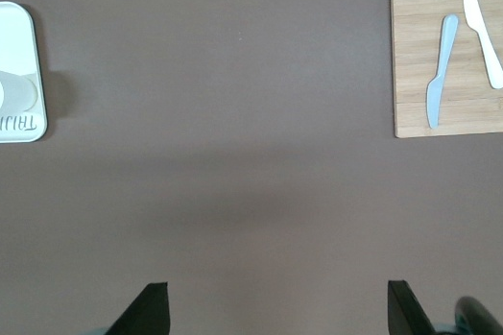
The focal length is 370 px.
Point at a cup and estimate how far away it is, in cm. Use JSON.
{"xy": [15, 95], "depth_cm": 55.6}
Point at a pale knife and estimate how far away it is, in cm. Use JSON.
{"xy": [495, 73], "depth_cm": 57.8}
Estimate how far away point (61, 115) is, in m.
0.607
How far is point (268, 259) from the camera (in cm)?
63.7
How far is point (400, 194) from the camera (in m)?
0.617
